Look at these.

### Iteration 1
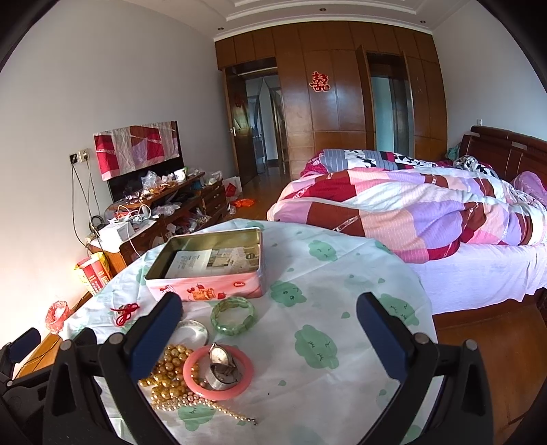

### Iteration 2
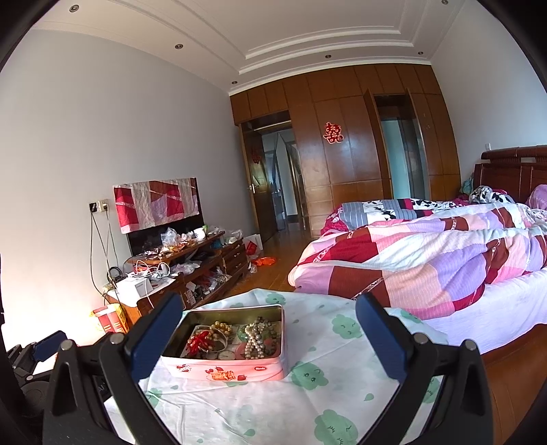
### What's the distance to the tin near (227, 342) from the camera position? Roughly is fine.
35 cm

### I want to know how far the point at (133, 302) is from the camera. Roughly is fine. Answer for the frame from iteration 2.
101 cm

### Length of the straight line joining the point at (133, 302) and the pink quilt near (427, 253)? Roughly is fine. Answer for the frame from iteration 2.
144 cm

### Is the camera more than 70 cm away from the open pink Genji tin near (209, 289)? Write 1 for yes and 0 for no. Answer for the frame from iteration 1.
0

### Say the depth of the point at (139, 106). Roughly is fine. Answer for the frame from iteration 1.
140 cm

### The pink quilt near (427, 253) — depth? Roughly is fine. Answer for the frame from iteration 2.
53 cm

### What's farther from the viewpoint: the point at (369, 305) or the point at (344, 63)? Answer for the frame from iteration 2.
the point at (344, 63)

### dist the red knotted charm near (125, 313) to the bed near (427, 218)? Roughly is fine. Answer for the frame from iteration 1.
79 cm

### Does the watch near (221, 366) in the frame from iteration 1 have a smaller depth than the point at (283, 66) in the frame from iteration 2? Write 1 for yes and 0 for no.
1

